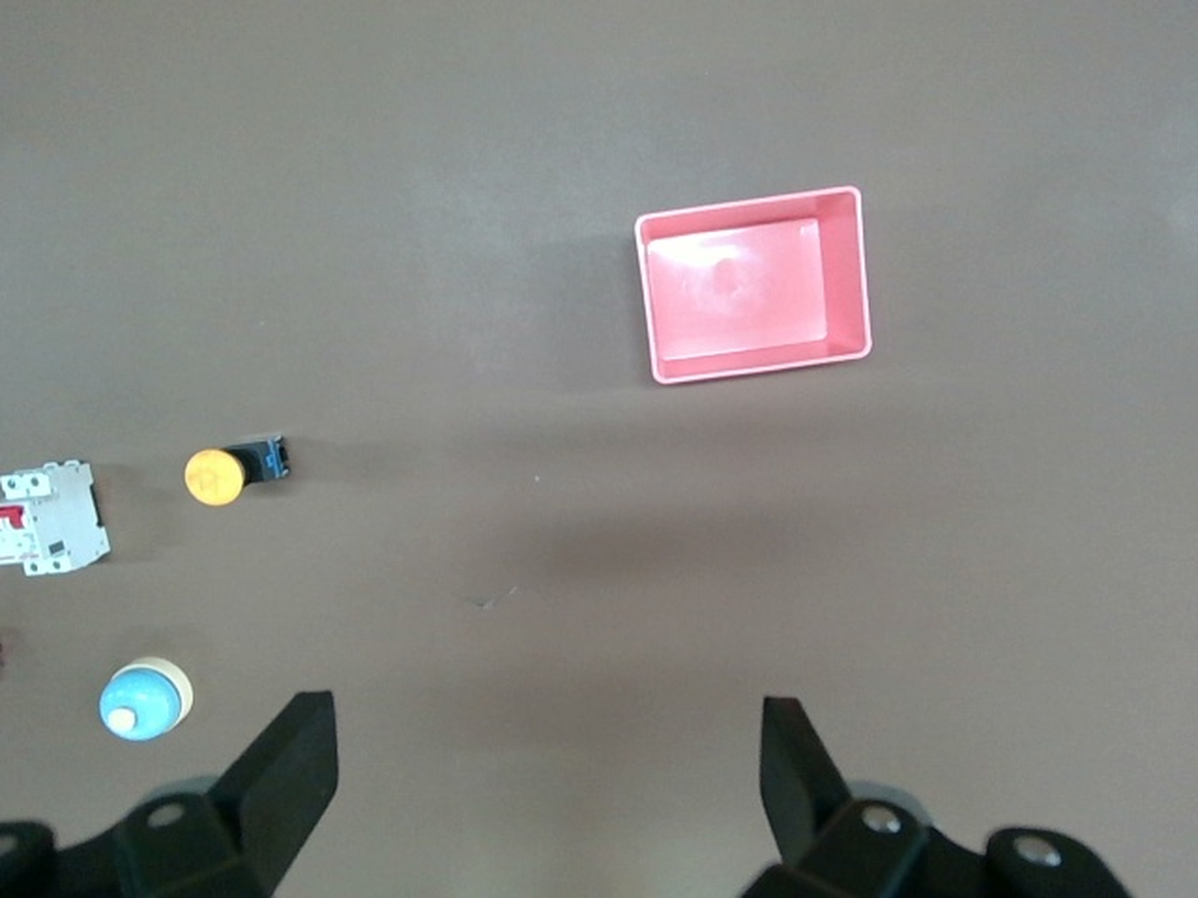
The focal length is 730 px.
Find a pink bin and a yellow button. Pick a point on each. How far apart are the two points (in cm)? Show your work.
Pink bin: pixel (755, 281), depth ≈ 53.2 cm
Yellow button: pixel (214, 476), depth ≈ 48.5 cm
Difference across the image ≈ 39.9 cm
Depth difference = 53.2 − 48.5 = 4.7 cm
Distance = √(difference across the image² + depth difference²) = √(39.9² + 4.7²) = 40.2 cm
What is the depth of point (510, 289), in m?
0.54
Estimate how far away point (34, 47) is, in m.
0.51
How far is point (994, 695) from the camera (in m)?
0.59
